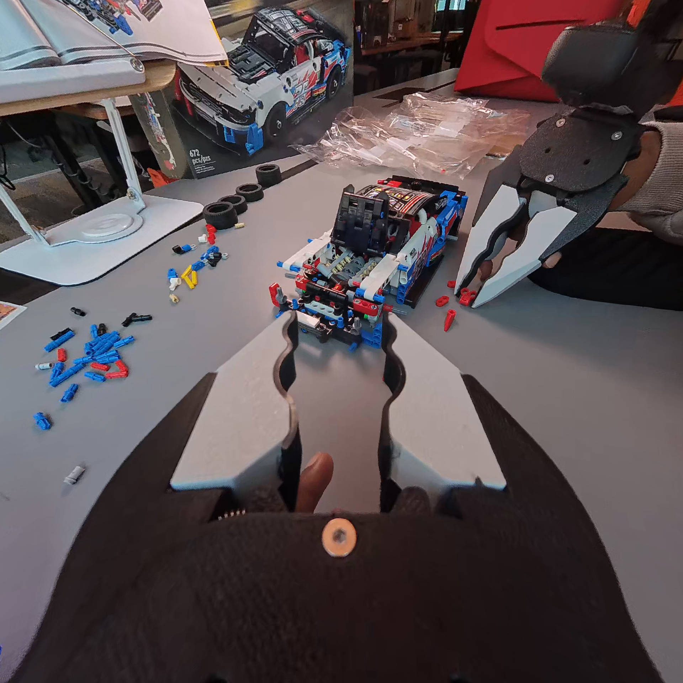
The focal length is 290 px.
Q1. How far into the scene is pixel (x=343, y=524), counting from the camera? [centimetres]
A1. Approximately 5.2 cm.

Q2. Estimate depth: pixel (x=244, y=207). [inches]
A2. I'd estimate 17.1 in.

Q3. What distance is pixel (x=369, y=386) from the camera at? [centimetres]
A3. About 22.3 cm.

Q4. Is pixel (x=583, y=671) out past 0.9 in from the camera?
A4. Yes

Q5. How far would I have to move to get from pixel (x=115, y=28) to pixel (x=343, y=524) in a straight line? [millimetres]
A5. It's about 496 mm.

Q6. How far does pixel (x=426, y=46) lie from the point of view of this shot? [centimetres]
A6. It's roughly 339.2 cm from the lens.

